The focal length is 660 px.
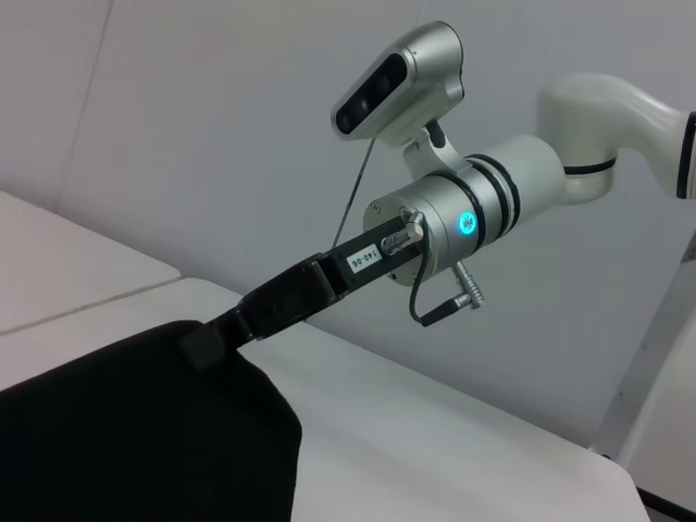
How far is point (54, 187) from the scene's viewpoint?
90.9 centimetres

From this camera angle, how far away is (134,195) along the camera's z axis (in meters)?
0.887

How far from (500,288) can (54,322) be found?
1.610ft

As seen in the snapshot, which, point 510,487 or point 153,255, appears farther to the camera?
point 153,255

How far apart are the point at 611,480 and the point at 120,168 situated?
2.307 ft

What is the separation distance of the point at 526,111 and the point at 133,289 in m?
0.488

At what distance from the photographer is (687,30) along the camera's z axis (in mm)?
719

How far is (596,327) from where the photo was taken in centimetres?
77.9

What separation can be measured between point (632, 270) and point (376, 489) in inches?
16.85

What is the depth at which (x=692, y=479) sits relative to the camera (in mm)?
2524

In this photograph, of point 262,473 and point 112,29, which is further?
point 112,29

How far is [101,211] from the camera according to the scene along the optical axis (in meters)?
0.900

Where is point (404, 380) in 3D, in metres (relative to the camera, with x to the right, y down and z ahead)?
(0.074, 0.135, 0.771)

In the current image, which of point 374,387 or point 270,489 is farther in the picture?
point 374,387

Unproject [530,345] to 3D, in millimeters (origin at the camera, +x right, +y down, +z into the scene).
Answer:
(227, 97, 798)

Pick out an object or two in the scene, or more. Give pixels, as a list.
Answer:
- shirt (132, 436)

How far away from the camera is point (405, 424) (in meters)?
0.652

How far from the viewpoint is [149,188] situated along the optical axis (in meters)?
0.881
